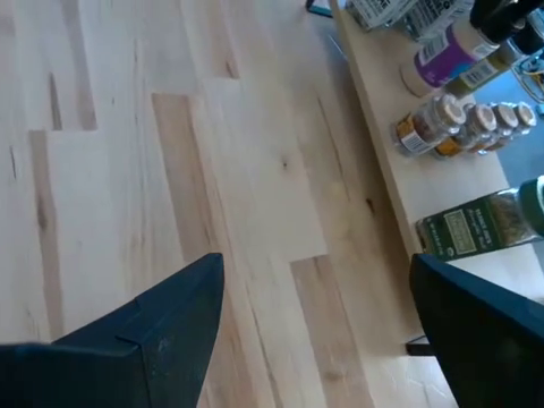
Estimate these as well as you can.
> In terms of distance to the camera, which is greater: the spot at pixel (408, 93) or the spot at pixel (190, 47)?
The spot at pixel (408, 93) is more distant.
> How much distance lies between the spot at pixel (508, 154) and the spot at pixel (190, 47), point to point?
Around 96.3 in.
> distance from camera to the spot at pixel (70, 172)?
About 10.1 in.
